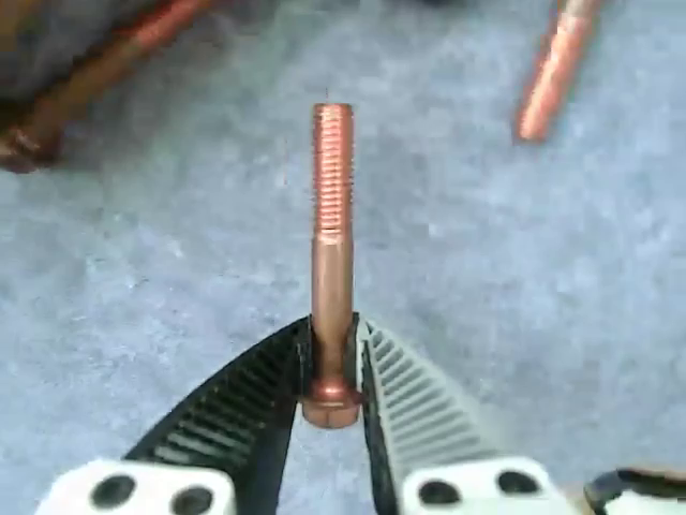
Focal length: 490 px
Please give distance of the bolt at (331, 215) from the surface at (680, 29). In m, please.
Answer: roughly 0.090 metres
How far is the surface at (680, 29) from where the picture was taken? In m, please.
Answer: 0.110 metres or so.
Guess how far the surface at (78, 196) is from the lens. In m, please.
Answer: About 0.127 metres.
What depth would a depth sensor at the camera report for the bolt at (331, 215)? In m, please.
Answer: About 0.111 metres.
